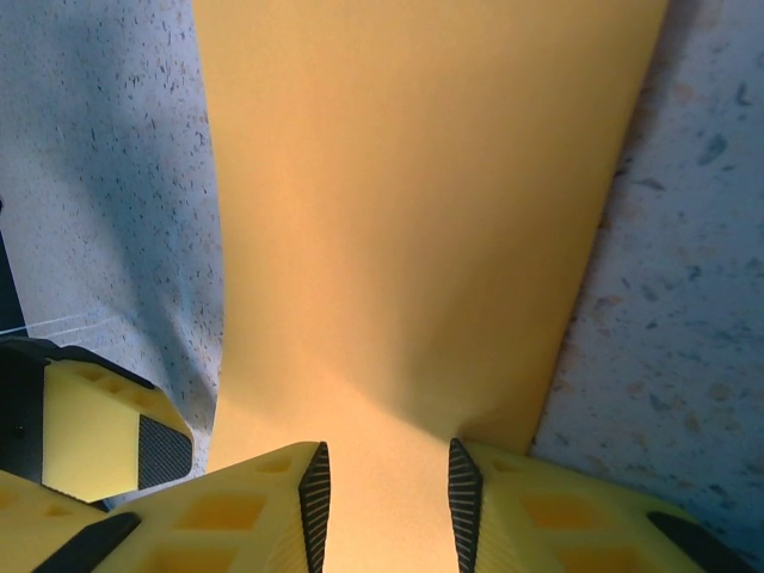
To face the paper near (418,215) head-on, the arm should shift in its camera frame up.
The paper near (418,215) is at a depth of nine centimetres.
